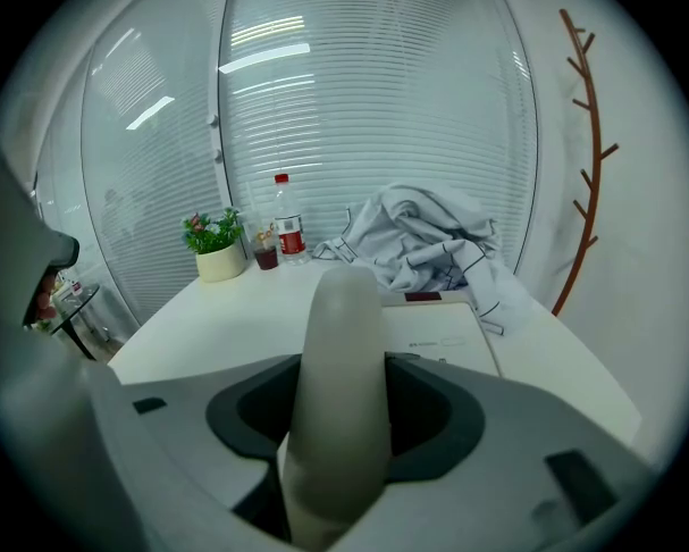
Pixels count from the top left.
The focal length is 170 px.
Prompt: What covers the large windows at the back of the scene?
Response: Horizontal white blinds

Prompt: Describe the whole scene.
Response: A gripper reaches over a white table that holds a potted plant with small flowers, a small container of dark red liquid, a clear bottle and a crumpled pale cloth with dark lines. A flat white box-like object lies in front of the cloth. Behind the table are glass panels with blinds, and a brown branch-shaped rack with pegs is on the right.

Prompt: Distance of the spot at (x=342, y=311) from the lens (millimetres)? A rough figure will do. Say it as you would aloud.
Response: one hundred six millimetres

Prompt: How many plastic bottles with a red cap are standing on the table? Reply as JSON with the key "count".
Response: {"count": 1}

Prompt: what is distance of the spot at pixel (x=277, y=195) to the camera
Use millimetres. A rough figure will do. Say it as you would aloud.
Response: three hundred sixty-four millimetres

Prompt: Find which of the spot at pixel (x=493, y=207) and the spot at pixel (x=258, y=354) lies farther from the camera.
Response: the spot at pixel (x=493, y=207)

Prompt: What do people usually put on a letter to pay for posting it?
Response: A postage stamp

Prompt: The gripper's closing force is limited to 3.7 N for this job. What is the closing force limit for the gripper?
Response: 3.7 N

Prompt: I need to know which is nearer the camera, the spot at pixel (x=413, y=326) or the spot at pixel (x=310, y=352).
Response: the spot at pixel (x=310, y=352)

